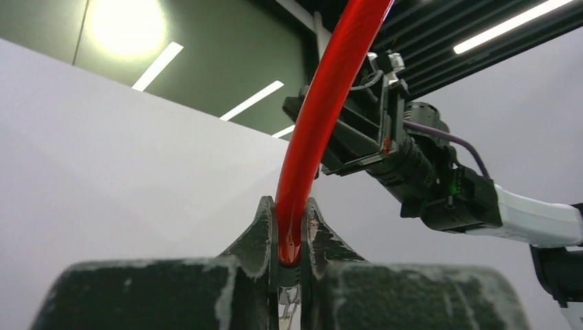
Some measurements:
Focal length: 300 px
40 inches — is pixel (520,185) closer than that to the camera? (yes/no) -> yes
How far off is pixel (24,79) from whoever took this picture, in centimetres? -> About 66.2 centimetres.
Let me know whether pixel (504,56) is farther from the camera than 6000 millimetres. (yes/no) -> no
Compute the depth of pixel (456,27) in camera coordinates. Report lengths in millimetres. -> About 2258 millimetres from the camera.
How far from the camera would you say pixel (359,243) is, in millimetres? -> Approximately 1031 millimetres.
